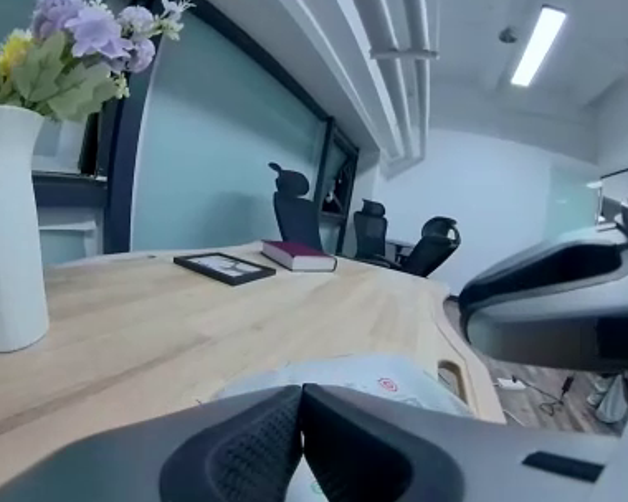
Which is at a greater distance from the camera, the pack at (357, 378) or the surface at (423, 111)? The more distant is the surface at (423, 111).
